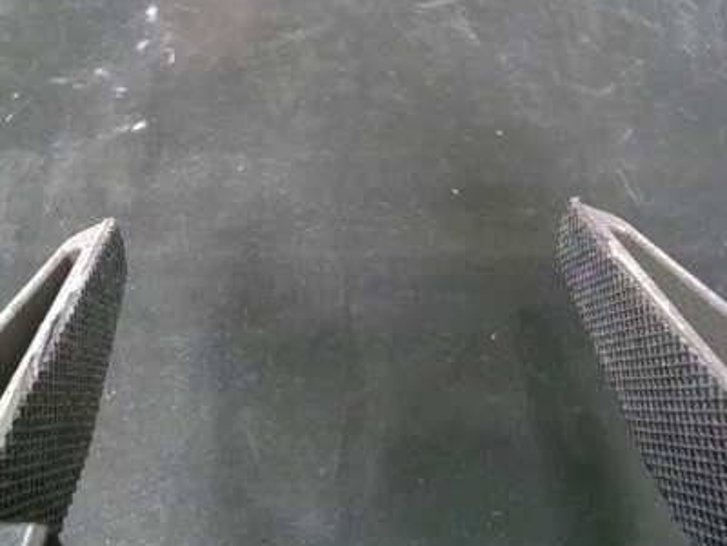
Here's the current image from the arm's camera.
Along the camera's viewing axis, the point at (x=37, y=242) is 0.197 metres out.
In this image, the depth of the point at (x=255, y=419) is roughly 0.185 metres.
From the lens, the point at (x=457, y=206) is about 0.215 metres away.
Looking at the point at (x=206, y=99) and the point at (x=507, y=448), the one further back is the point at (x=206, y=99).
The distance from the camera to the point at (x=640, y=539) comes out to 0.186 metres.
